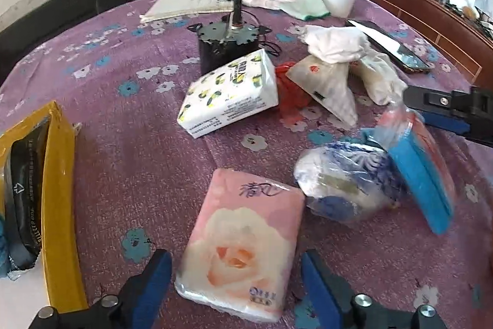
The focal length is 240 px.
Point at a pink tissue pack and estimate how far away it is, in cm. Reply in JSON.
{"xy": [241, 236], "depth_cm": 11.3}
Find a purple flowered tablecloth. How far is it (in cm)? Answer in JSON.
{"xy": [130, 146], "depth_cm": 18.2}
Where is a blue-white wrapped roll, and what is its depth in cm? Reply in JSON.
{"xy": [345, 177], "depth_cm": 13.2}
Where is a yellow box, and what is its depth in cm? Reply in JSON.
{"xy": [63, 177], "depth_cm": 14.7}
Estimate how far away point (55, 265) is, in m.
0.101
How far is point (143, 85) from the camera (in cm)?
22.4
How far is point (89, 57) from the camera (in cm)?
28.4
